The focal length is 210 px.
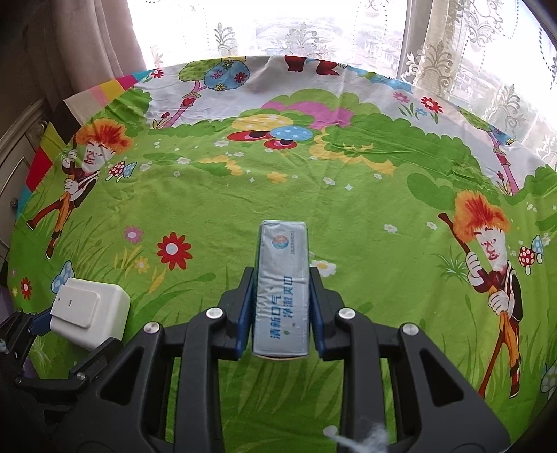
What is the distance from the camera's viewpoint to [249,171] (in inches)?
8.81

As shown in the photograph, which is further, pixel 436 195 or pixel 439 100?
pixel 439 100

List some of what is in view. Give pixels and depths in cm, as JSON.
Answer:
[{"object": "long silver-grey toothpaste carton", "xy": [283, 279], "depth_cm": 9.8}]

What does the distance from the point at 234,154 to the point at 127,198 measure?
0.145 metres

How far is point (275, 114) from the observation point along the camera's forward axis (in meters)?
0.305

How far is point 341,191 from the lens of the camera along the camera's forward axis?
0.203 metres

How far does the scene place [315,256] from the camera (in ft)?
0.537

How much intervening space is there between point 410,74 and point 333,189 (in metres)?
0.349

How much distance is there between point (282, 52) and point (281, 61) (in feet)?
0.135

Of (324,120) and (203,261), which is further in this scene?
(324,120)

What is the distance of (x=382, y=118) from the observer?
0.277 metres

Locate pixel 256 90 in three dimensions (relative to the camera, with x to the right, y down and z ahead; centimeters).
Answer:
(-4.7, -22.9, 34.2)

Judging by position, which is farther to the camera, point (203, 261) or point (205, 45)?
point (205, 45)

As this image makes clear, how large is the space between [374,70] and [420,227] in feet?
1.183

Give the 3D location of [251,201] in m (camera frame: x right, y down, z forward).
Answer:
(-0.029, -0.014, 0.200)

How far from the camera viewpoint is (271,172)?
0.731ft

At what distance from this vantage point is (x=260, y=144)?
0.256 meters

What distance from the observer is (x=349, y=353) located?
61 millimetres
